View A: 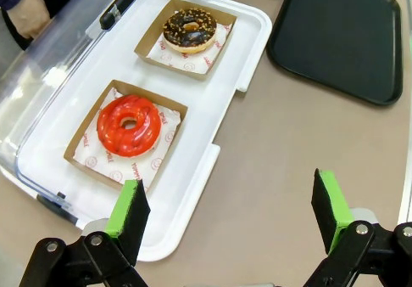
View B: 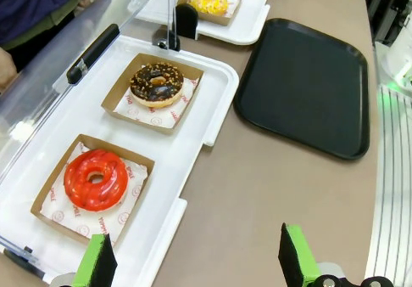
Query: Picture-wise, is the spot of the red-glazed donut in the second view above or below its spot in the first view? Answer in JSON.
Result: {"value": "below"}
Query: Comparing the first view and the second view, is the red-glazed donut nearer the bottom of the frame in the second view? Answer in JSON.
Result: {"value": "yes"}
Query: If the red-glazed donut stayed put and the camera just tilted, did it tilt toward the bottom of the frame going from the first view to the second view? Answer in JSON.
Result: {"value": "no"}
